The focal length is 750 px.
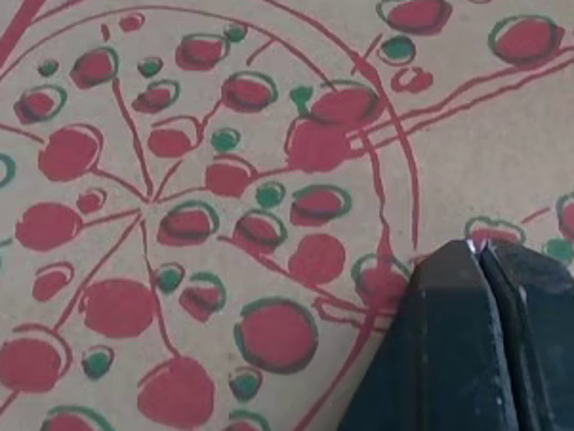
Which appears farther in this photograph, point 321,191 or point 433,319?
point 321,191

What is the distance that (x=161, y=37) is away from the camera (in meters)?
0.132

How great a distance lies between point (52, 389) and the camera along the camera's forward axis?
0.099m

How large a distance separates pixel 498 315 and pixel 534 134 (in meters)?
0.043

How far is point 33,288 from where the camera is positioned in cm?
10.7

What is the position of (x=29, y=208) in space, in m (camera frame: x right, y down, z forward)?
(-0.037, -0.001, 0.115)

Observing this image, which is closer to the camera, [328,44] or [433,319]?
[433,319]

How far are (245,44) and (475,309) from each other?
0.069m

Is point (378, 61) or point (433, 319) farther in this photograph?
point (378, 61)

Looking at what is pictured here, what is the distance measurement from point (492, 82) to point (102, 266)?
0.214ft

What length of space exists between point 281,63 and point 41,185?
0.136 feet

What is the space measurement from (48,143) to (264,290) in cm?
4.4

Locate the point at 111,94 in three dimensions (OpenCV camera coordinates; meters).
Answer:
(-0.028, -0.020, 0.126)

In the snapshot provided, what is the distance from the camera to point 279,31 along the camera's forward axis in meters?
0.129

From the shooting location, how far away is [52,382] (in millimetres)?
99

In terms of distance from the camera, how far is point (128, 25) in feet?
0.439

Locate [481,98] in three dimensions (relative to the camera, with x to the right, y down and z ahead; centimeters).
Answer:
(3.1, -1.9, 11.6)

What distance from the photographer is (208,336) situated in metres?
0.100

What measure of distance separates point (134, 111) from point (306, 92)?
27mm

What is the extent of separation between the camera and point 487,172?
10.8 centimetres

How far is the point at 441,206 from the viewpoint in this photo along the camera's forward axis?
0.106 meters
